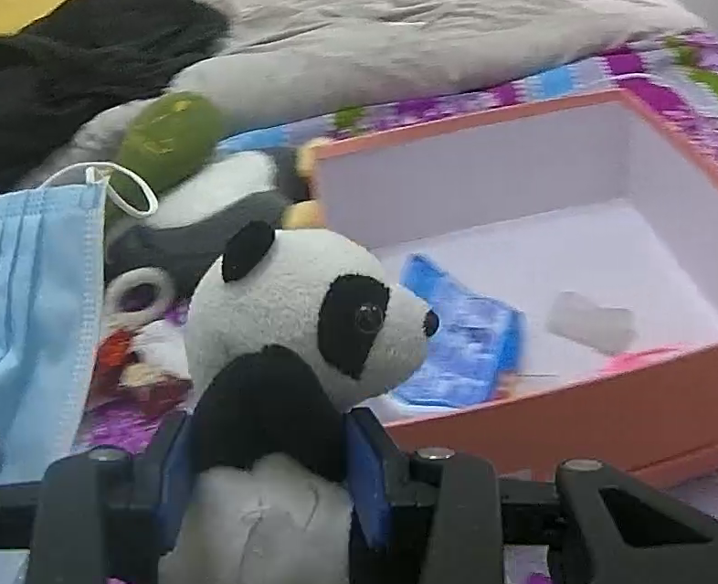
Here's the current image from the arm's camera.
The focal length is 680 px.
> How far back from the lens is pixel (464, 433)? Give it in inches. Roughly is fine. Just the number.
13
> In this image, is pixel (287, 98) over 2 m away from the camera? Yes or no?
no
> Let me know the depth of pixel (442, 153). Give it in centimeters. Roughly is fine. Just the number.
61
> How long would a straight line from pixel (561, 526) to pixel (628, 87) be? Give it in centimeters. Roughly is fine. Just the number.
88
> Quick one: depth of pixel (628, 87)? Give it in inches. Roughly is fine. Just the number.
33
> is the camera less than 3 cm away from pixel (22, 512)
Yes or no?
no
